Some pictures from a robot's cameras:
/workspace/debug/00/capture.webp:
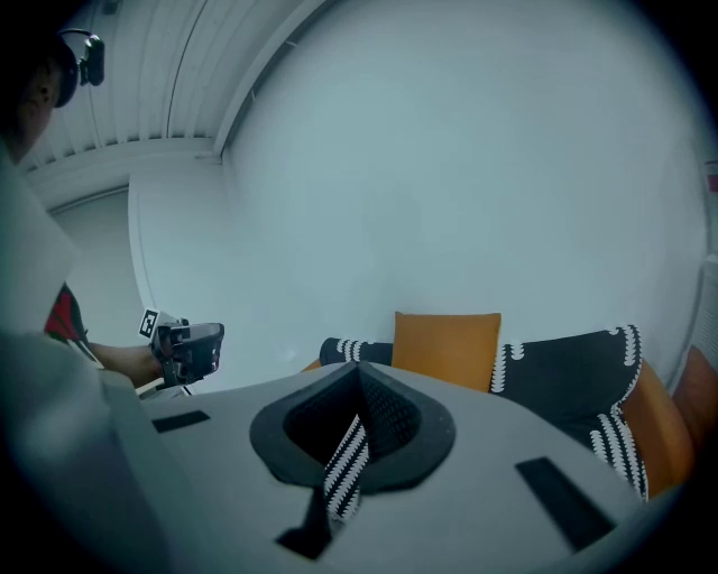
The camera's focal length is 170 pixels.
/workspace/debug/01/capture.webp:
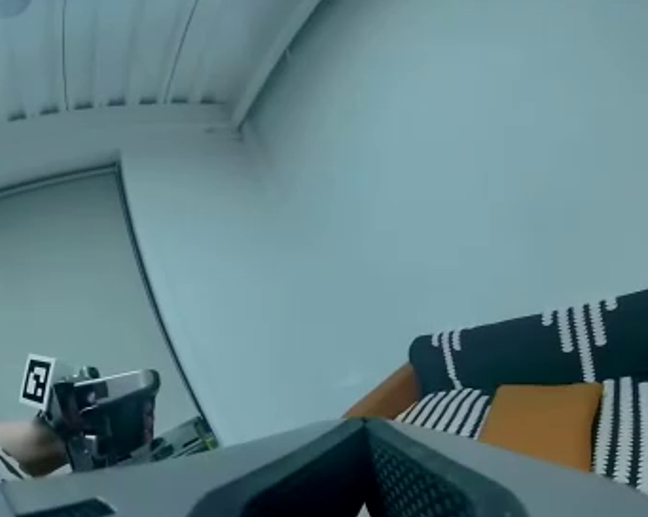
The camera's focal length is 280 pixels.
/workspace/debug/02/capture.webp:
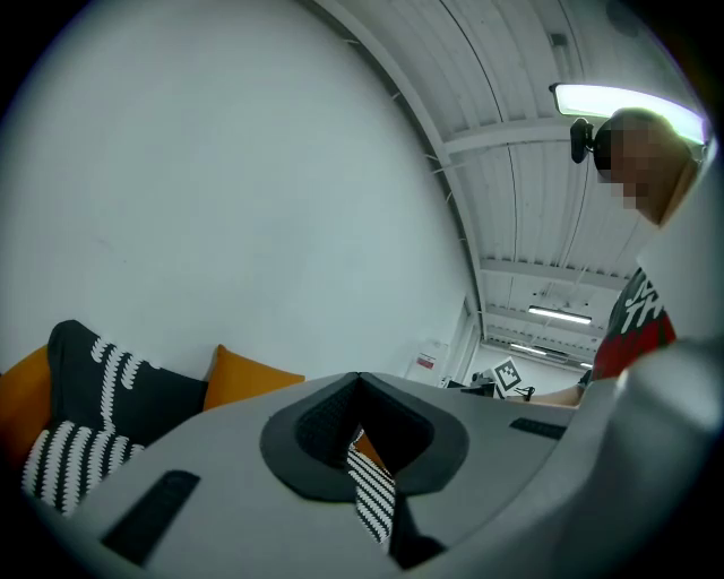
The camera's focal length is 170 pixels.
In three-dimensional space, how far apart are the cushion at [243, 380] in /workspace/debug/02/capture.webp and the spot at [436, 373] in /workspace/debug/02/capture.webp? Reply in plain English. A straight line from the cushion at [243, 380] in /workspace/debug/02/capture.webp to the spot at [436, 373] in /workspace/debug/02/capture.webp would be 124.4 centimeters long.
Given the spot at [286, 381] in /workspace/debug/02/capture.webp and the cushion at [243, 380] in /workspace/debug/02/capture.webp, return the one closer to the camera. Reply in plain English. Measured from the camera, the closer of the spot at [286, 381] in /workspace/debug/02/capture.webp and the cushion at [243, 380] in /workspace/debug/02/capture.webp is the cushion at [243, 380] in /workspace/debug/02/capture.webp.
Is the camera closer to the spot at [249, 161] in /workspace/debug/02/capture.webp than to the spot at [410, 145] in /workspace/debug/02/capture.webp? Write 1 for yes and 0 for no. 1
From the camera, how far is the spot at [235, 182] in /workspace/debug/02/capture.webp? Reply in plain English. In camera coordinates, the spot at [235, 182] in /workspace/debug/02/capture.webp has a depth of 42.6 centimeters.
